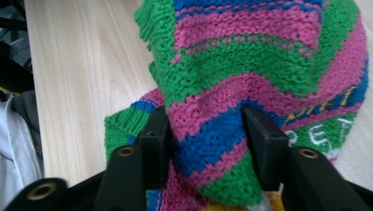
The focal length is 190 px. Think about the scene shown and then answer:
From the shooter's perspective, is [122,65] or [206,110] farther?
[122,65]

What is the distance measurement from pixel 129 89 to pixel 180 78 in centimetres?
7.5

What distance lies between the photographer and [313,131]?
0.087 m

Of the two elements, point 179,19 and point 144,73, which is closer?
point 179,19

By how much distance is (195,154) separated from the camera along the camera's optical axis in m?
0.077

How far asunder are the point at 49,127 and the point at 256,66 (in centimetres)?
15.2

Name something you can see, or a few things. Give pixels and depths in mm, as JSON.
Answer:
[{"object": "knit", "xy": [245, 88], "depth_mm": 89}]

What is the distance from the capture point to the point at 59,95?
0.494 feet

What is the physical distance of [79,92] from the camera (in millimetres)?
147

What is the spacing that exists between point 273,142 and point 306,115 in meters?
0.032

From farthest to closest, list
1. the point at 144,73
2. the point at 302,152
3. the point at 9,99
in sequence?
the point at 9,99 > the point at 144,73 > the point at 302,152

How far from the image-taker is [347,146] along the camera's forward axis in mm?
97

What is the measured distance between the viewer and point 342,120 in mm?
86

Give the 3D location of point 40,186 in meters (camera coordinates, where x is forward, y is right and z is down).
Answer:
(0.055, -0.042, 0.023)

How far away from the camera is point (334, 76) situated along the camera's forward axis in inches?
3.32

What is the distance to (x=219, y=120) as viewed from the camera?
0.081m

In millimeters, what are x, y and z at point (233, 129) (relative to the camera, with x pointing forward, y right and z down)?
(82, 20, 10)

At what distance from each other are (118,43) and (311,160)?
5.80 inches
